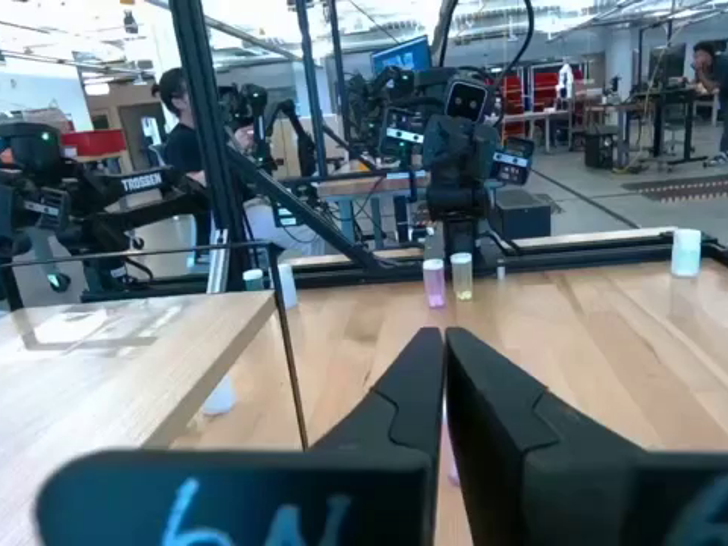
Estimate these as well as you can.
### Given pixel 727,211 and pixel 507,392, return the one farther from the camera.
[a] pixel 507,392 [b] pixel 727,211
[b] pixel 727,211

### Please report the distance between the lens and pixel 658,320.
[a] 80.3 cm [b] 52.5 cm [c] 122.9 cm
[b] 52.5 cm

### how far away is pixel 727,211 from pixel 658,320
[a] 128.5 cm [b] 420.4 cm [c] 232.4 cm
[b] 420.4 cm

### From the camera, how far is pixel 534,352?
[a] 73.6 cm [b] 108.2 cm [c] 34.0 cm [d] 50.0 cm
[d] 50.0 cm

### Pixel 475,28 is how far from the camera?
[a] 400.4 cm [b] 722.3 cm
[a] 400.4 cm

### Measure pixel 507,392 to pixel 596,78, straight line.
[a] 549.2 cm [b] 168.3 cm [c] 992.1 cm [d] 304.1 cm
[a] 549.2 cm

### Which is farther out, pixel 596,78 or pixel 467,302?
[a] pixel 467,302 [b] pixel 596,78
[b] pixel 596,78

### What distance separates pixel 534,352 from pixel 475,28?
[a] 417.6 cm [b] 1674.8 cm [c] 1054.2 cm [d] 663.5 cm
[a] 417.6 cm

